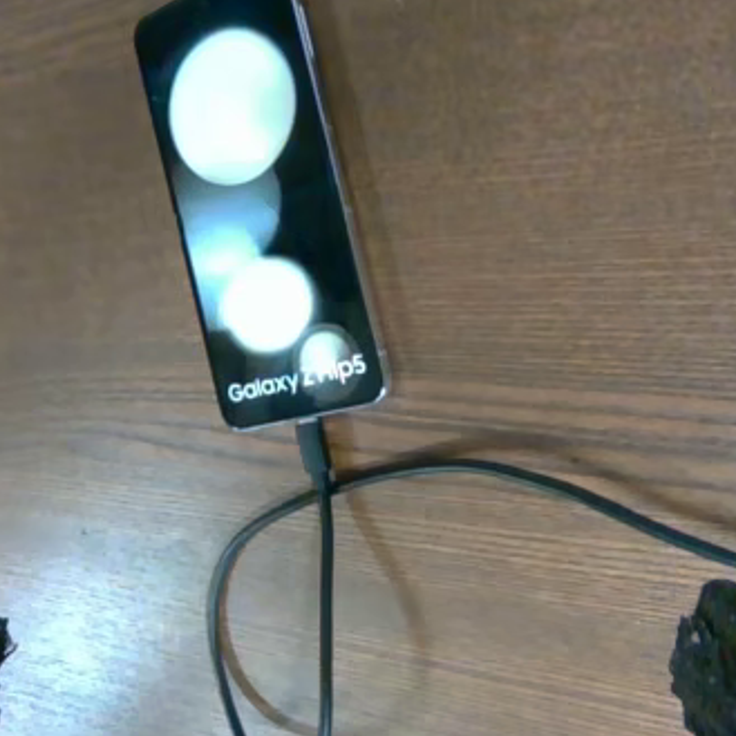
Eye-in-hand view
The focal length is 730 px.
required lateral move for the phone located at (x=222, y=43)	Left
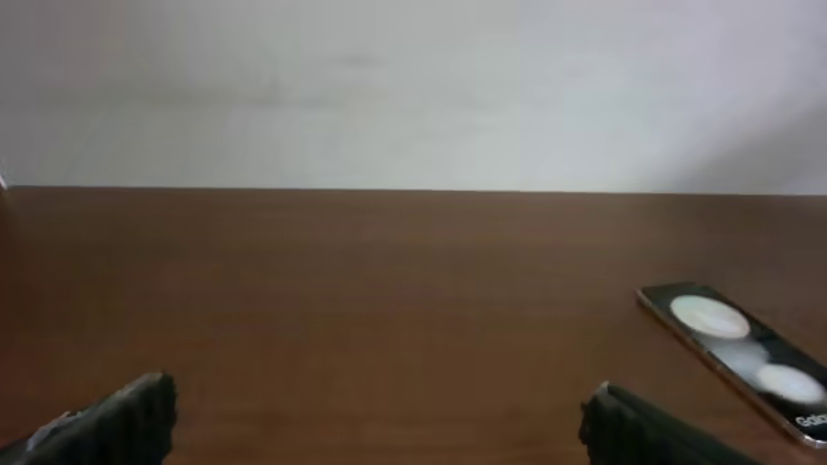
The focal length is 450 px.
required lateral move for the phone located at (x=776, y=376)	Right
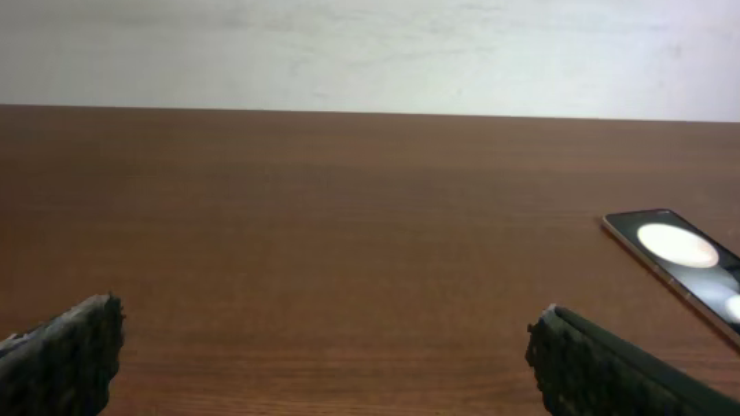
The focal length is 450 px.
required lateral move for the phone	Right
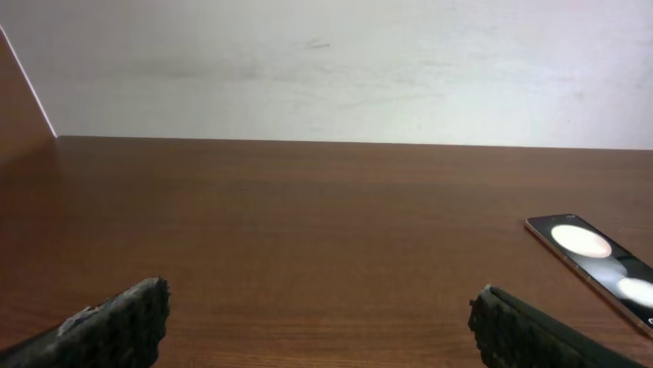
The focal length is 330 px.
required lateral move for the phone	Right
